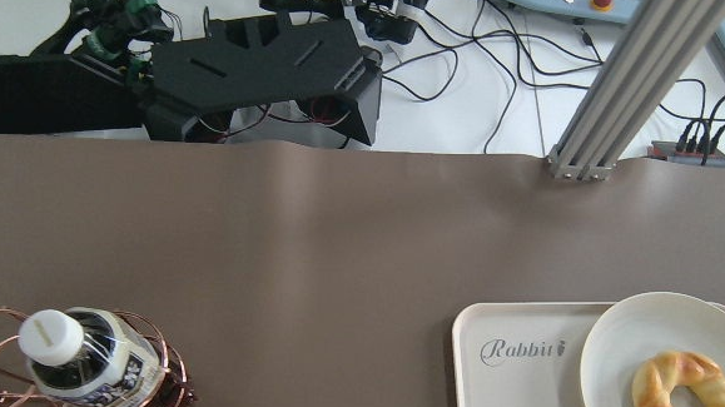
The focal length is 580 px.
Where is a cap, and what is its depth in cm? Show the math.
Position in the image: (50, 336)
Edge pixels: (38, 362), (62, 313)
Apparent size = √((62 − 38)² + (362 − 313)²) = 55 px
Actual size ≈ 3.1 cm
Depth = focal length × actual size ÷ apparent size = 580 × 3.1 ÷ 55 = 32.7 cm
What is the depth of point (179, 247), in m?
0.610
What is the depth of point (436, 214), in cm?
64.9
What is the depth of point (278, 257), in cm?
61.3
